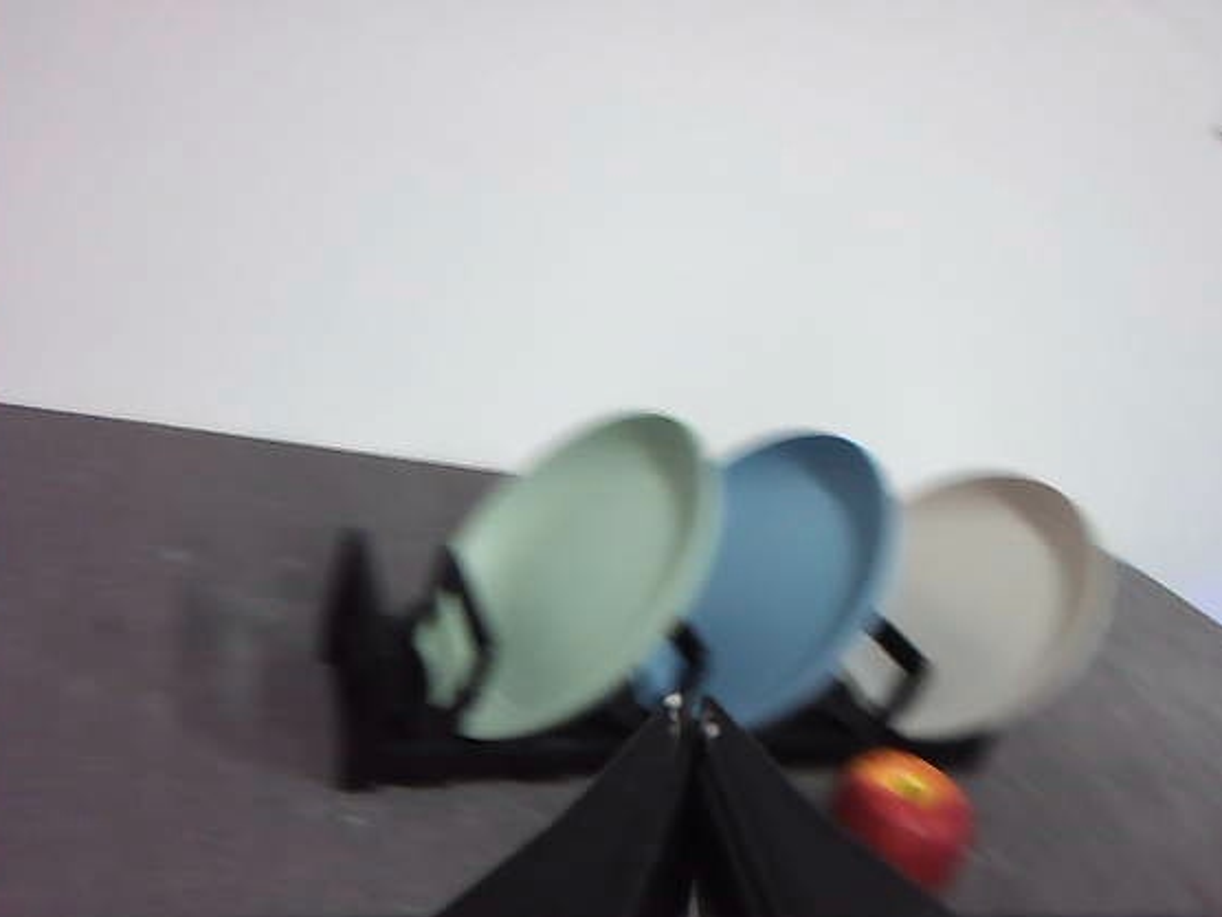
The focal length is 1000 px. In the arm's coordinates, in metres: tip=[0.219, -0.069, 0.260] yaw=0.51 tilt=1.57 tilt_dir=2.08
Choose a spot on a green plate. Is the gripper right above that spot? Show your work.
Green plate: at (585, 568)
Going straight down, the gripper lands: below the image
Error right in the image ≈ -0.014 m
Error up in the image ≈ 0.387 m
Image right, in the arm's axes = (cos(yaw), sin(yaw)) = (cos(0.51), sin(0.51)) = (0.873, 0.488)
Image up, in the arm's axes = (-sin(yaw), cos(yaw)) = (-0.488, 0.873)
Move = error right · image right + error up · image up = -0.014 · (0.873, 0.488) + 0.387 · (-0.488, 0.873) = (-0.201, 0.331) m
New position = tip + move = (0.219, -0.069) + (-0.201, 0.331) = (0.018, 0.262) m
Length of the move = √((-0.201)² + 0.331²) = 0.387 m
Lined up (within 0.02 m)? 0.387 ≥ 0.02, so no
